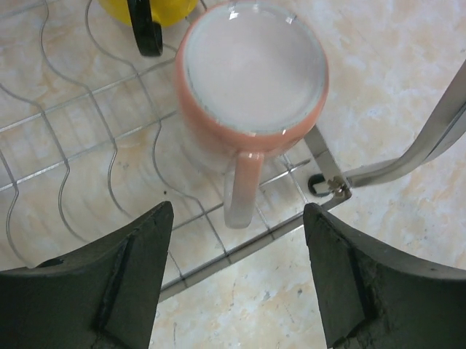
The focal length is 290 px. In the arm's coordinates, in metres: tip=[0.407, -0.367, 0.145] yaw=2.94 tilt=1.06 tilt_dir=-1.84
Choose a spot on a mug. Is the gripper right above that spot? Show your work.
Mug: pixel (251, 67)
Spot straight below the gripper: (235, 213)
Offset right in the picture ≈ 0.004 m
Offset up in the picture ≈ 0.068 m
Picture right, in the arm's axes = (cos(yaw), sin(yaw)) = (cos(2.94), sin(2.94)) = (-0.980, 0.200)
Picture up, in the arm's axes = (-sin(yaw), cos(yaw)) = (-0.200, -0.980)
Move = offset right × picture right + offset up × picture up = 0.004 × (-0.980, 0.200) + 0.068 × (-0.200, -0.980) = (-0.018, -0.066) m
Goal = tip + move = (0.407, -0.367) + (-0.018, -0.066) = (0.389, -0.433) m
Distance to move = √((-0.018)² + (-0.066)²) = 0.068 m
Lined up (within 0.02 m)? 0.068 ≥ 0.02, so no
